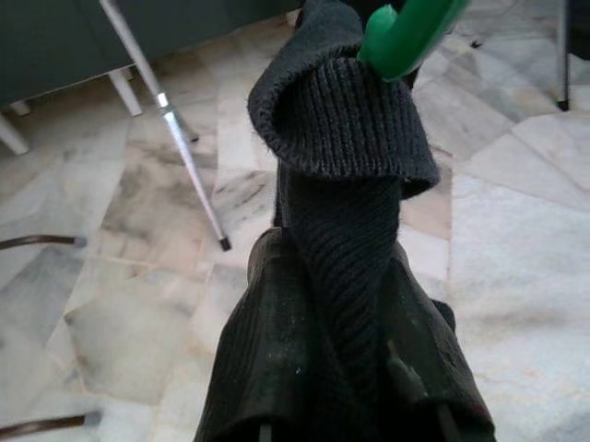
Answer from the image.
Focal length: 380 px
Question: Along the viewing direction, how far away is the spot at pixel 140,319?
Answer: 85.2 centimetres

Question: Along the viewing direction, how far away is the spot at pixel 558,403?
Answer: 69.5 centimetres

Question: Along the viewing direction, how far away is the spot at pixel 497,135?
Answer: 108.0 centimetres

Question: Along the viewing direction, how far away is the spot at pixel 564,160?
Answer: 100.8 centimetres

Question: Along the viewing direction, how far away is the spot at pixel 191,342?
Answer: 81.2 centimetres

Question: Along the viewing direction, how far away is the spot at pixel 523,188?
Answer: 96.8 centimetres

